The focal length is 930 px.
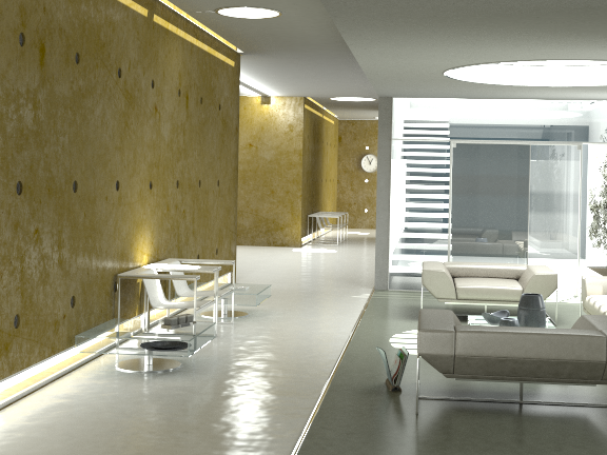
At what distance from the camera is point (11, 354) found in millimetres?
6339

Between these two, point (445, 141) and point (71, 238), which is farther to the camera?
point (445, 141)

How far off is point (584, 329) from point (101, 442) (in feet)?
11.2

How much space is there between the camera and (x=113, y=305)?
834cm

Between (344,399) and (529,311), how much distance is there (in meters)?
2.70

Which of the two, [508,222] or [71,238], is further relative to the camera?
[508,222]

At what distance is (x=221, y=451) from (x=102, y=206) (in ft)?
10.6

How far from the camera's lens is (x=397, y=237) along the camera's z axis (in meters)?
13.0

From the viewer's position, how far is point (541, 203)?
12.7 metres

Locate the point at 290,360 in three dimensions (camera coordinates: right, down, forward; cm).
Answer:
(-11, 113, 801)

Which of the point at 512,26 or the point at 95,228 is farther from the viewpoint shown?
the point at 95,228

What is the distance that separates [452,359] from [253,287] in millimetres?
4702

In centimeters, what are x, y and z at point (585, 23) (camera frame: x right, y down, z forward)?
(200, -145, 652)

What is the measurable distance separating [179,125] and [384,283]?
4.21 metres

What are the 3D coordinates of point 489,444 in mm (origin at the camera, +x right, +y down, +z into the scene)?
(1106, 1291, 5579)

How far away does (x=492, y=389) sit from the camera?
705cm

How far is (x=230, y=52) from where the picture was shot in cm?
1275

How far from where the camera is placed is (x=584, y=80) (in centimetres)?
1073

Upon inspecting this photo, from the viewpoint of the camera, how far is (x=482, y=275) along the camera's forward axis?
10.9 metres

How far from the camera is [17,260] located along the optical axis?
251 inches

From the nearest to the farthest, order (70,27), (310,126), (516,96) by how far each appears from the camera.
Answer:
(70,27) → (516,96) → (310,126)

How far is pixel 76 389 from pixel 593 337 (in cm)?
364

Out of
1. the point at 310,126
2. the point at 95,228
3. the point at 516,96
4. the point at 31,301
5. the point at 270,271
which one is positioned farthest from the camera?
the point at 310,126
